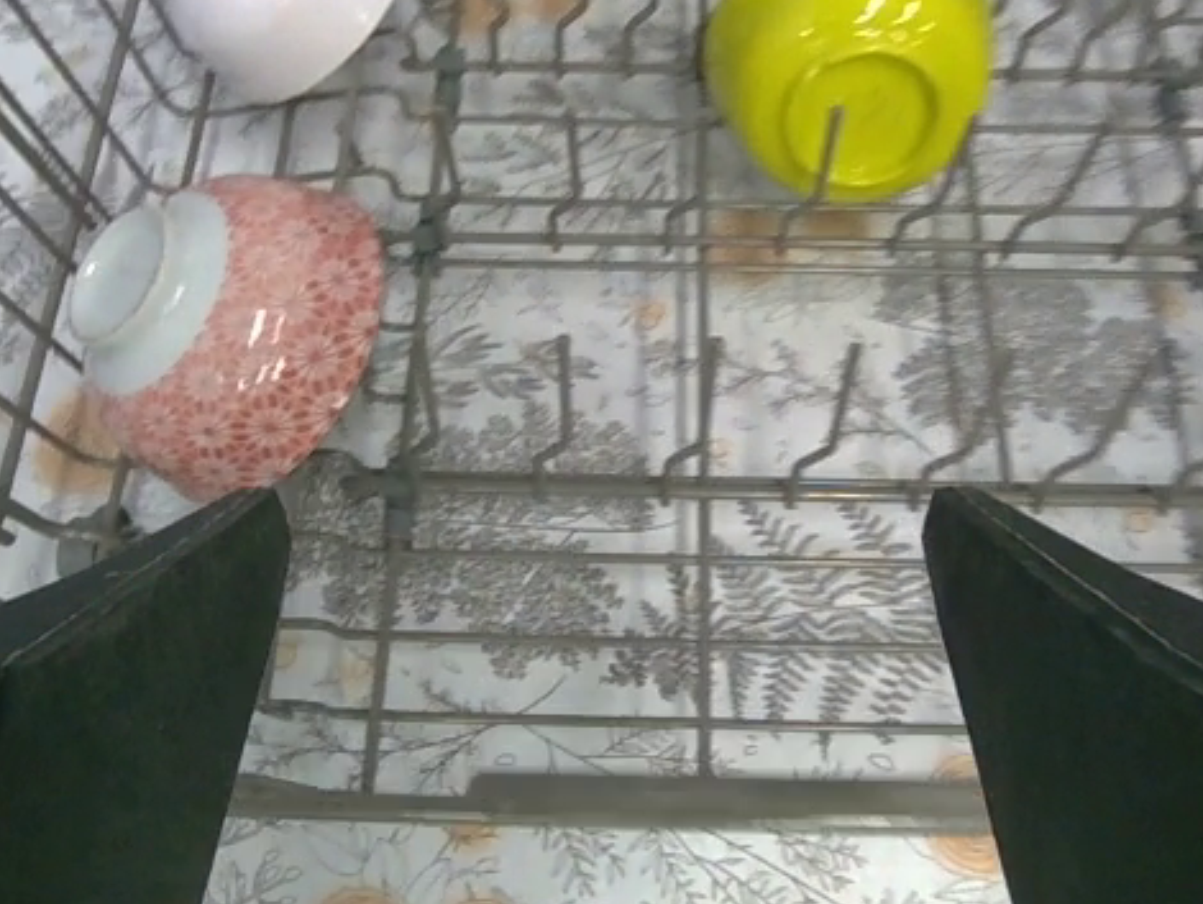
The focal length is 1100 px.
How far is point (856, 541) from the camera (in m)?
0.42
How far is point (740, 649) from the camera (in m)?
0.40
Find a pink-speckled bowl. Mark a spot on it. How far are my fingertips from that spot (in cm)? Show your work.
Where the fingertips would meet: at (613, 497), depth: about 14.9 cm
Pink-speckled bowl: at (231, 329), depth: about 32.8 cm
Forward = object depth - fingertip depth = 32.8 - 14.9 = 17.9 cm
Right of the fingertips: about -11.7 cm
Down from the fingertips: about -2.7 cm
Total distance = sqrt(forward^2 + right^2 + down^2) = sqrt(17.9^2 + (-11.7)^2 + (-2.7)^2) = 21.6 cm
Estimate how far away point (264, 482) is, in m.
0.34
